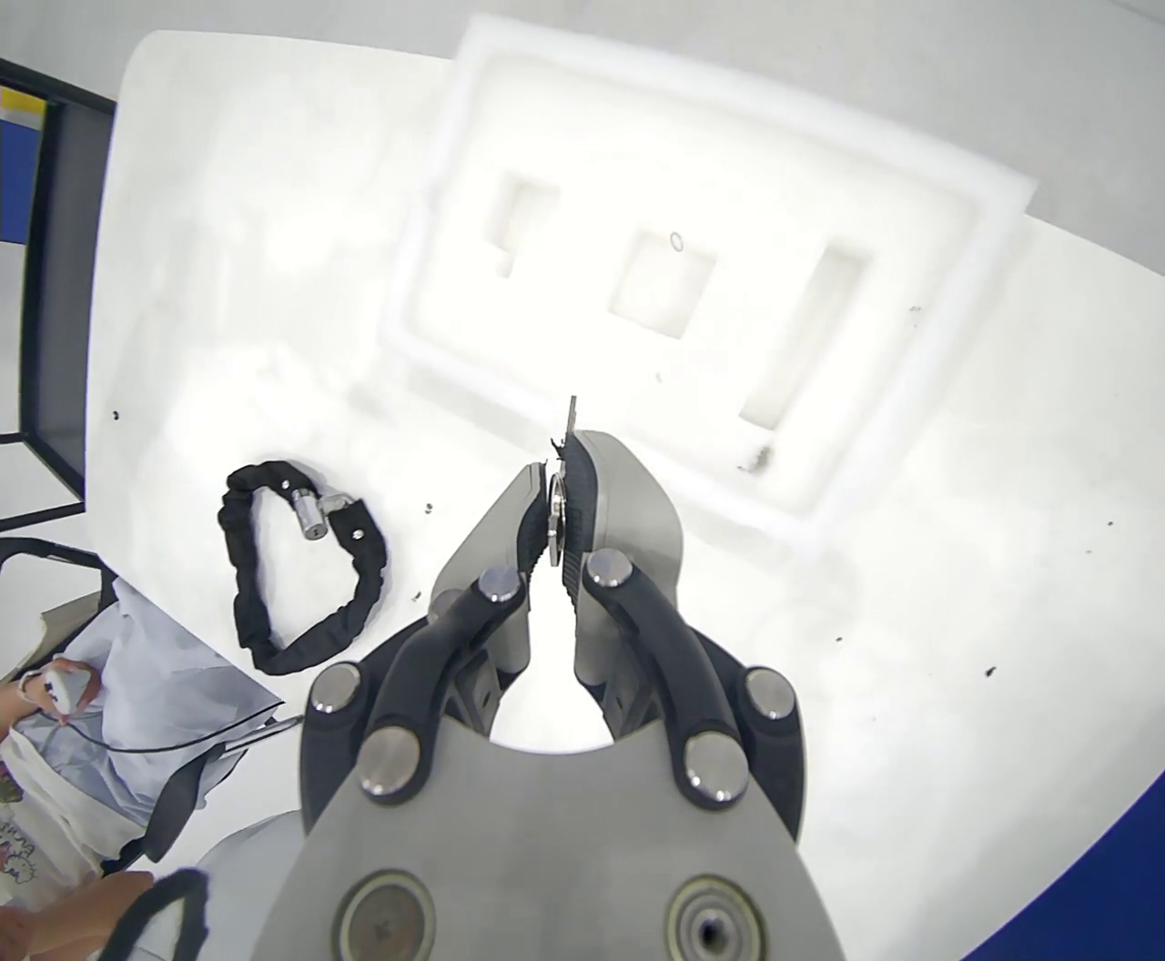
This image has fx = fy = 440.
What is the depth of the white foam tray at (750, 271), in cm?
25.2
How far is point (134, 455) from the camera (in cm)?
45.8
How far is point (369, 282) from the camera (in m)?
0.336
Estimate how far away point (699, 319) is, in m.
0.243
